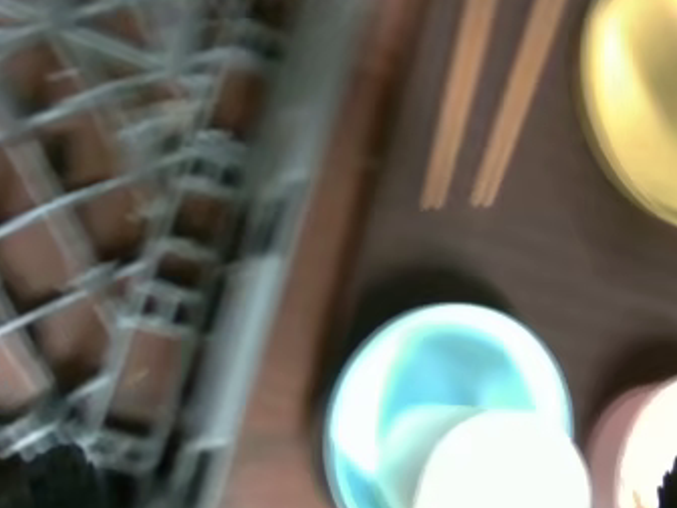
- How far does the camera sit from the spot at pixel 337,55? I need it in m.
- About 0.243 metres.
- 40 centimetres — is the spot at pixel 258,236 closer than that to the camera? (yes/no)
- Yes.
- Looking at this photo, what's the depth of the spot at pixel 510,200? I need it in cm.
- About 37.0 centimetres.
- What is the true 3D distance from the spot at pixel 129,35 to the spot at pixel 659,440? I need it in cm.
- About 35.8 centimetres.
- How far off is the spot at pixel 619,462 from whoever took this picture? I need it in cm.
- About 35.3 centimetres.
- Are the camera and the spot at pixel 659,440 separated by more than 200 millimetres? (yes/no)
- Yes.
